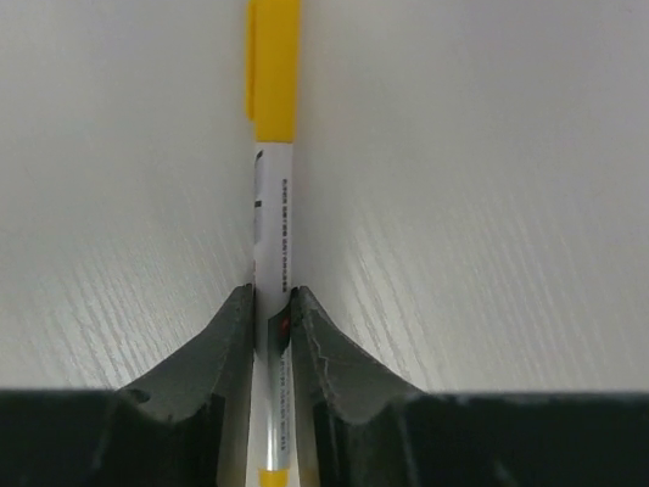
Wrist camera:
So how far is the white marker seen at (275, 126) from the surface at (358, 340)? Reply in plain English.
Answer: 6.7 cm or so.
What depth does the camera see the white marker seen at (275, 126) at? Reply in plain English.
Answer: It's 13.6 cm away.
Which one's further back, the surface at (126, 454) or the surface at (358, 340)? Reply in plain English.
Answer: I think the surface at (358, 340).
